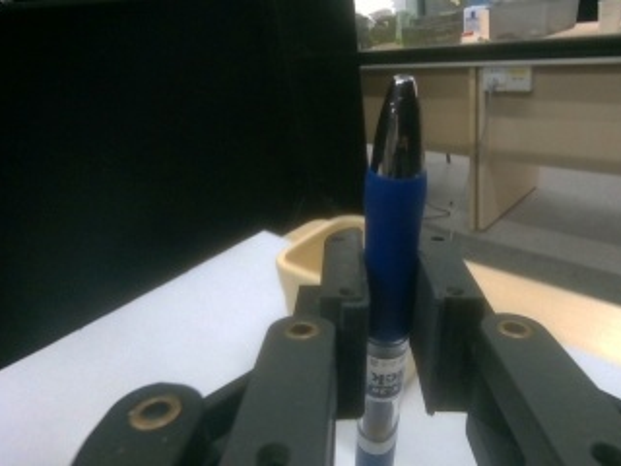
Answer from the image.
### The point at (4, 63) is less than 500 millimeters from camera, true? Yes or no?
No

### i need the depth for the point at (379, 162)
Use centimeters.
7.9 centimeters

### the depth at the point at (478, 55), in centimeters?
99.8 centimeters

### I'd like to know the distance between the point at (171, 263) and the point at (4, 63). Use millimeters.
561 millimeters

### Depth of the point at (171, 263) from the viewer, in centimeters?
117.7 centimeters

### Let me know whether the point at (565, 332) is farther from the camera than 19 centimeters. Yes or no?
Yes

